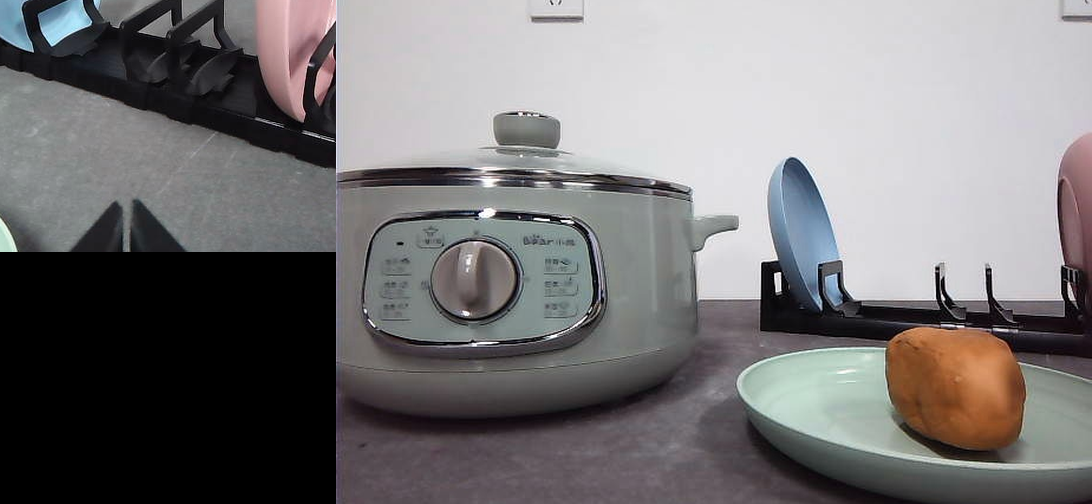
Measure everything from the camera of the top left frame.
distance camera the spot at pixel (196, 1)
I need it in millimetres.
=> 634 mm
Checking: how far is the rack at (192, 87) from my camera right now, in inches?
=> 14.6 in
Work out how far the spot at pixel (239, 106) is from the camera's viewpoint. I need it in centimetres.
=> 38.9 cm
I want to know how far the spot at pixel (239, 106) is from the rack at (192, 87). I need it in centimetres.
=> 5.0 cm
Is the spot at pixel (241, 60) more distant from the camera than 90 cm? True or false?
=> False
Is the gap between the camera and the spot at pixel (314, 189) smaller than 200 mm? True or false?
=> False
